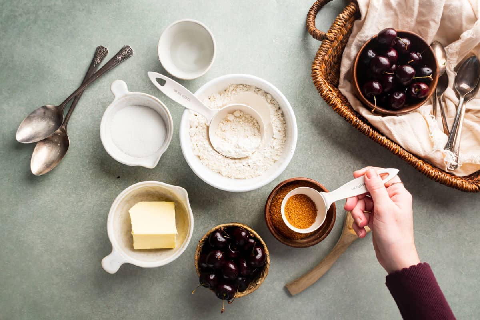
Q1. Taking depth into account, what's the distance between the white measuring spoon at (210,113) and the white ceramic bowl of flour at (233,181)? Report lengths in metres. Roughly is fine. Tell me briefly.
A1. Roughly 0.09 m.

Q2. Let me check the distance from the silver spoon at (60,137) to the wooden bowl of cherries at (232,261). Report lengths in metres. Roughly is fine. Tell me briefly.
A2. About 0.29 m.

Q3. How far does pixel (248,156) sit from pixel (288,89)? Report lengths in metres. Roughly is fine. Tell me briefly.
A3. Looks like 0.12 m.

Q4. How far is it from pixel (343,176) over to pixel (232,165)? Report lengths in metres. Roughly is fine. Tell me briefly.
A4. 0.17 m

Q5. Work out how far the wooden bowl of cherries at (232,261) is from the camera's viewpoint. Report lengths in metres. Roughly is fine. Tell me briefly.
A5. Its depth is about 0.53 m.

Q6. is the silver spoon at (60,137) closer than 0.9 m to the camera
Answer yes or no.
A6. yes

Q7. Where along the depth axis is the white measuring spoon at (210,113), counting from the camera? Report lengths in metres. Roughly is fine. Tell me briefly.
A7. Around 0.54 m.

